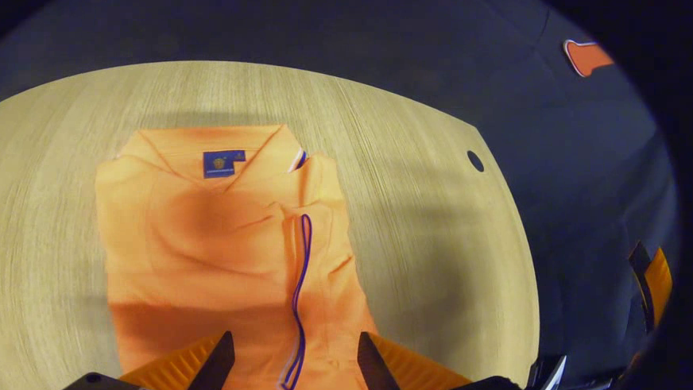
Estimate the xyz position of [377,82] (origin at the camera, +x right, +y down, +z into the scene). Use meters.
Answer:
(0.059, -0.210, 0.379)

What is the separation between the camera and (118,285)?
4.59 inches

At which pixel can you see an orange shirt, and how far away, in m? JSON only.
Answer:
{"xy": [203, 260], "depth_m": 0.157}

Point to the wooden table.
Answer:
[28, 245]

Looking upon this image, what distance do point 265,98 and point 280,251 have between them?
0.684 feet

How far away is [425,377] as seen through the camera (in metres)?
0.081

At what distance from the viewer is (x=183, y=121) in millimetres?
212

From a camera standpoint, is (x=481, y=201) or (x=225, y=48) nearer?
(x=225, y=48)

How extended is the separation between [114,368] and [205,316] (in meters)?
0.099

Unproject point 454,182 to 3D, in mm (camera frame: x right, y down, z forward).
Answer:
(165, -27, 365)

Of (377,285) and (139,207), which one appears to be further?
(377,285)

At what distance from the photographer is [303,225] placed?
0.661ft

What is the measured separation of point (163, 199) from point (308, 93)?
0.237 m

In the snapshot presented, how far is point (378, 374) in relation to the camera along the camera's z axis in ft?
0.305

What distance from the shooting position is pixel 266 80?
0.960 feet

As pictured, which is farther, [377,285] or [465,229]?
[465,229]

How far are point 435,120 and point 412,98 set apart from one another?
6.3cm

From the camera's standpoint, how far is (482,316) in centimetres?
27.9

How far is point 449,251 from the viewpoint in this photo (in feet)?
0.958
